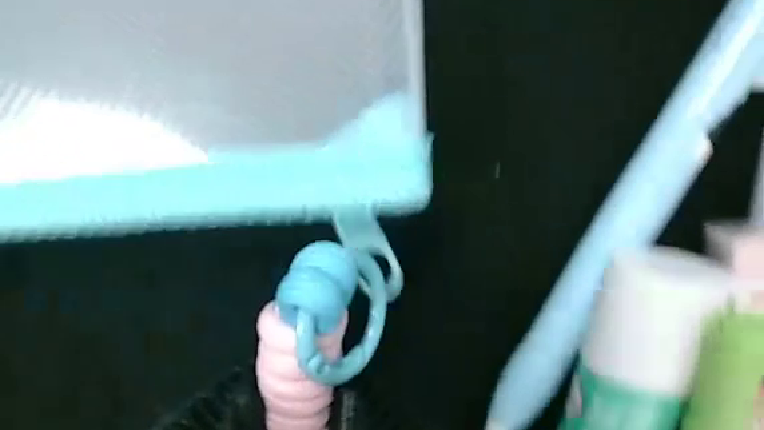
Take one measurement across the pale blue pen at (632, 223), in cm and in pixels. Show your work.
True size ≈ 1.2 cm
Edge pixels: (601, 204), (654, 237)
Apparent size = √((654 − 601)² + (237 − 204)²) = 62 px
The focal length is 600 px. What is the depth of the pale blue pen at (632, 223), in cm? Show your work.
Depth = focal length × true size ÷ apparent size = 600 × 1.2 ÷ 62 = 11.6 cm
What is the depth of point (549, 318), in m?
0.127
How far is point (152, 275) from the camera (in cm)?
13.1
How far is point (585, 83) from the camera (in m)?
0.118
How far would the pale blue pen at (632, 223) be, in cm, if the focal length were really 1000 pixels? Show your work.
Depth = focal length × true size ÷ apparent size = 1000 × 1.2 ÷ 62 = 19.4 cm
